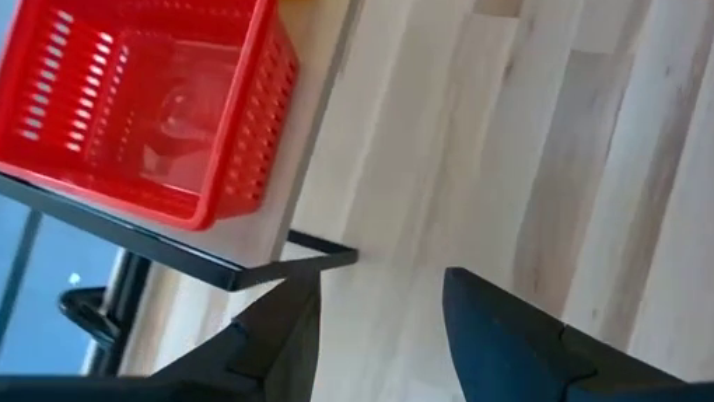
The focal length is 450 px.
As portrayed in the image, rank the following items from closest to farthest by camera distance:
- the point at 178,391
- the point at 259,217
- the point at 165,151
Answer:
the point at 178,391
the point at 259,217
the point at 165,151

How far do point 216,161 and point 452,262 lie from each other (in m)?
0.23

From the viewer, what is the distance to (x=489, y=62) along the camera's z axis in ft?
1.22

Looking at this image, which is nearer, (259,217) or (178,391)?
(178,391)

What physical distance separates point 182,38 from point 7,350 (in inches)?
73.42

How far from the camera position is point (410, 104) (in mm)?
387

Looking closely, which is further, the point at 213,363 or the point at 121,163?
the point at 121,163

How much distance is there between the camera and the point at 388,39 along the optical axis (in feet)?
1.32

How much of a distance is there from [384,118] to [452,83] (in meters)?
0.06

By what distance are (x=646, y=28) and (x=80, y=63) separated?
38.9 cm

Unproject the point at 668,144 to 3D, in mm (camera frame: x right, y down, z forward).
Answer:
(221, -40, 323)

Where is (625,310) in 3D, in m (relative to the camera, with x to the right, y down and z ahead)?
(0.187, 0.076, 0.316)

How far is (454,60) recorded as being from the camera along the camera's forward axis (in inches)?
15.00

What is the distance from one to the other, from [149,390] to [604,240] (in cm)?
35.1

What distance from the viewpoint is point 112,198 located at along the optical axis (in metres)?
0.21

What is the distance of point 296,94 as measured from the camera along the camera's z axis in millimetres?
249

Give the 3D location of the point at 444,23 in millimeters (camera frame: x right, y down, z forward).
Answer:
(74, -151, 389)

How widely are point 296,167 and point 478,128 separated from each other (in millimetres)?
182

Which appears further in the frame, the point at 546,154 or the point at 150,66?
the point at 546,154

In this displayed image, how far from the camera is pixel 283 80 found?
233 millimetres

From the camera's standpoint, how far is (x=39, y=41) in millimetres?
246

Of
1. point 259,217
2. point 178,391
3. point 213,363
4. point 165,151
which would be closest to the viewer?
point 178,391

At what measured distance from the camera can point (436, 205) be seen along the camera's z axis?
36.8 cm
